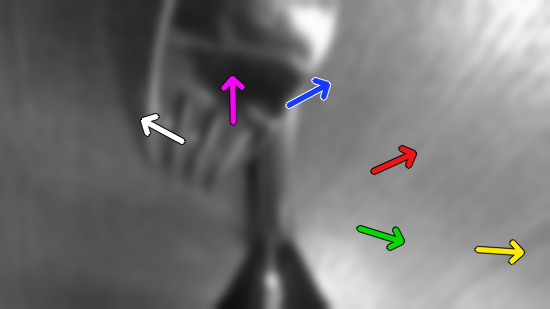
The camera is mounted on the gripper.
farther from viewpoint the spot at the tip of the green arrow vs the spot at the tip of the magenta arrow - the spot at the tip of the green arrow
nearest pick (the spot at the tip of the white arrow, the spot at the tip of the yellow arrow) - the spot at the tip of the white arrow
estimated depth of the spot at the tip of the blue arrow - 2.7 inches
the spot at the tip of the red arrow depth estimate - 3.1 inches
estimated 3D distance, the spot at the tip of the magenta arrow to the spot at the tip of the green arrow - 3.1 inches
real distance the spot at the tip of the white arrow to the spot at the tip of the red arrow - 2.9 inches
